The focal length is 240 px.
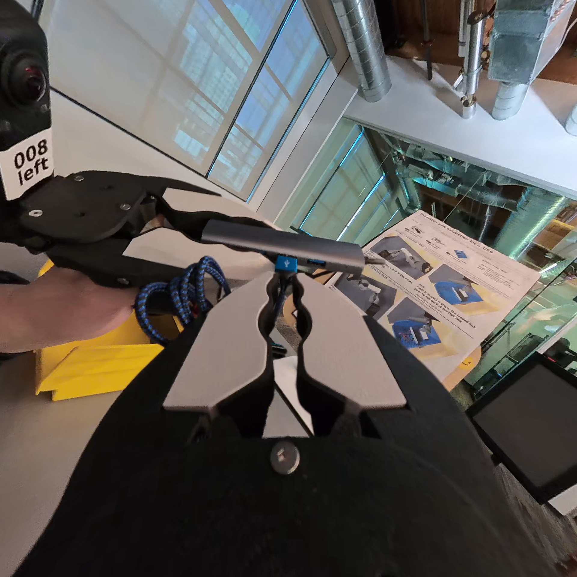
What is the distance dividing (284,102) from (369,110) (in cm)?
105.7

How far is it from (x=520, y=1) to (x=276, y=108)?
2.26 metres

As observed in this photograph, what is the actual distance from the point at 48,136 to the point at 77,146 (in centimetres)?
276.7

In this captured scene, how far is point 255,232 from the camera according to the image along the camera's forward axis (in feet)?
0.53

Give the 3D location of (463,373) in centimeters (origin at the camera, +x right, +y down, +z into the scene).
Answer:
(29.6, 14.3, 40.9)

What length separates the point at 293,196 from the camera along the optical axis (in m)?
3.68

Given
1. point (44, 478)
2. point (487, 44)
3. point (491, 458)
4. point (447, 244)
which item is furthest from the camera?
point (487, 44)

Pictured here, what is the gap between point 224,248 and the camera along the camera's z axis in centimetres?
15.0

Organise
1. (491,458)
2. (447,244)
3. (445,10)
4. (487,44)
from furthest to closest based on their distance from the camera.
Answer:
1. (445,10)
2. (487,44)
3. (491,458)
4. (447,244)

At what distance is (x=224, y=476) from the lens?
4.7cm

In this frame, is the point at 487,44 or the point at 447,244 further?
the point at 487,44

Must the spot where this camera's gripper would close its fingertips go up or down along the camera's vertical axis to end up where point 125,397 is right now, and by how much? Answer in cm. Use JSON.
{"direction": "down", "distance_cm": 3.6}

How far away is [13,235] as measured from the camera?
0.443 feet

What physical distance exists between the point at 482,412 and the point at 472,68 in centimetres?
258.4

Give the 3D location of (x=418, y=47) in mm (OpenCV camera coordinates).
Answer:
(1472, -2728, 2742)

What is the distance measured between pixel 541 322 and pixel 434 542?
605.2 cm

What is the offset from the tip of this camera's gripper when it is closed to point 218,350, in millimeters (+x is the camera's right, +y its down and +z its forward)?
(-22, 27, -65)

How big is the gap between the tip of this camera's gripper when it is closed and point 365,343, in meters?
0.07

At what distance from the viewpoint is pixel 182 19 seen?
2050 millimetres

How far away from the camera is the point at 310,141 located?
326.5cm

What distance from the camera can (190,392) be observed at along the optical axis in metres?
0.07

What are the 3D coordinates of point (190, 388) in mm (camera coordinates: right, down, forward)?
(-28, 28, 68)

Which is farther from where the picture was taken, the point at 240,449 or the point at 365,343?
the point at 365,343

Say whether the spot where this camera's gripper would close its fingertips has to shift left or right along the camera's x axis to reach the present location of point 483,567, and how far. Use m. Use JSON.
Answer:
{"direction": "right", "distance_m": 0.032}

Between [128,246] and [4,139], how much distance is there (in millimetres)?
64

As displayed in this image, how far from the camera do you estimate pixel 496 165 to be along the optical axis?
88.14 inches

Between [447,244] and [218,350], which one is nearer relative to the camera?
[218,350]
